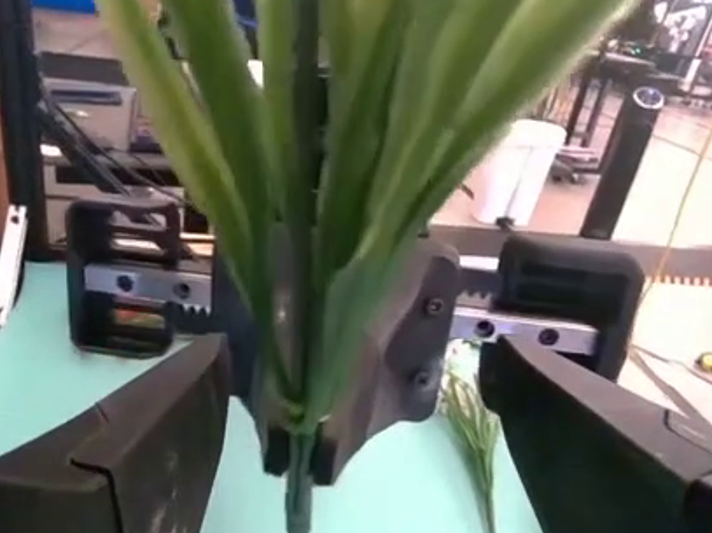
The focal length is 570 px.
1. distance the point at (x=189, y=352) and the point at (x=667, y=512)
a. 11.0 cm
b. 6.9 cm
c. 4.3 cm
b
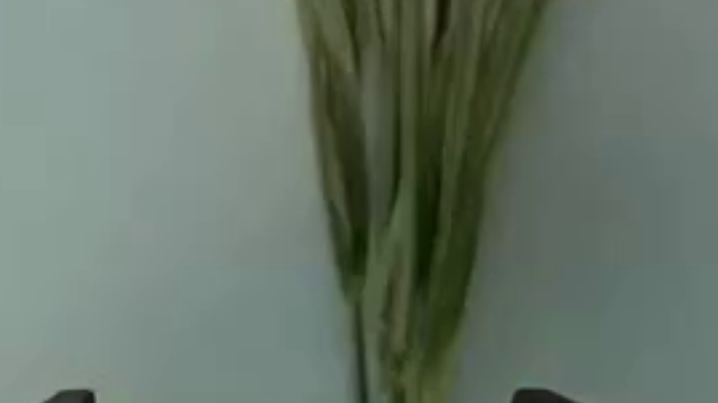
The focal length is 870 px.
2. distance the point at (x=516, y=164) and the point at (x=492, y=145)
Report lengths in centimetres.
0.5 cm
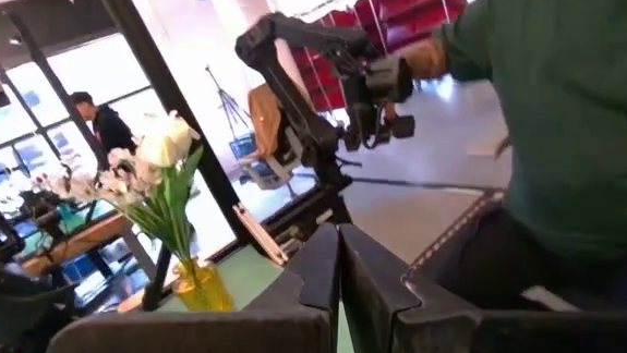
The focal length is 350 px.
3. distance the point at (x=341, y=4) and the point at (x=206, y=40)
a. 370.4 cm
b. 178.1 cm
b
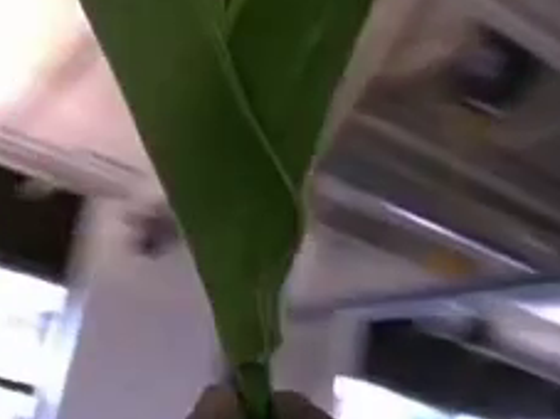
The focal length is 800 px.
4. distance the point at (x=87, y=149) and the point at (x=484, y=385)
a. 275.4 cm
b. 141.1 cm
a
